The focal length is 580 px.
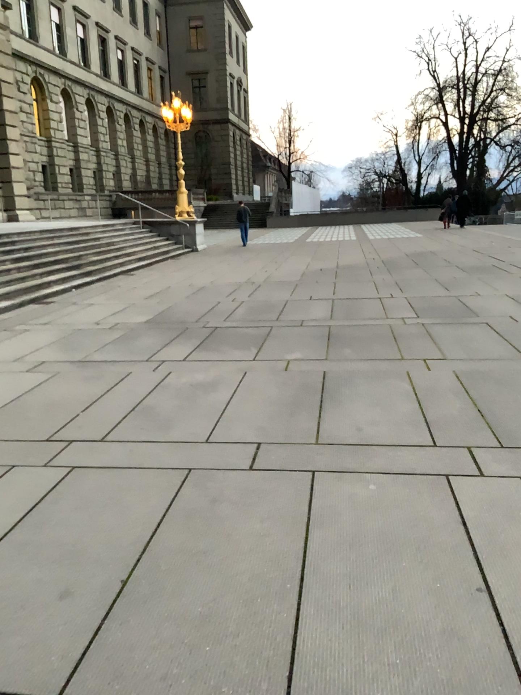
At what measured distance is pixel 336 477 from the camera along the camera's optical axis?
3301 mm

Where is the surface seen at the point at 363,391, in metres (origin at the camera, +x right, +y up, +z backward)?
(0.86, -0.42, -4.79)

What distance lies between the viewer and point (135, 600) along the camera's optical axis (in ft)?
7.64

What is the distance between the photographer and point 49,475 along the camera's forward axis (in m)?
3.49

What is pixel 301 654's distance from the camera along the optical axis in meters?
2.02

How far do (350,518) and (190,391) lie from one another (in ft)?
7.90

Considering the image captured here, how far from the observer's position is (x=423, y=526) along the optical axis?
2.76m

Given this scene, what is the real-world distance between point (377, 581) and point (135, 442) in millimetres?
2060

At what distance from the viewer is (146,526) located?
287 cm

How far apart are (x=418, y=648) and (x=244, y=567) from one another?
31.4 inches

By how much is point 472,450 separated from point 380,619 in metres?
1.67

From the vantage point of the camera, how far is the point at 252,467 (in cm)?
349

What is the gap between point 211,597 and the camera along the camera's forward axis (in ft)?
7.62

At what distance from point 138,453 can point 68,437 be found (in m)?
0.65

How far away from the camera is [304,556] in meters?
2.56

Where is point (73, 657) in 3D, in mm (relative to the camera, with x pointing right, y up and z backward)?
(-659, -1123, -2053)

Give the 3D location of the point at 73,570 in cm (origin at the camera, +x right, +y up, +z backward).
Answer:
(-82, -101, -255)
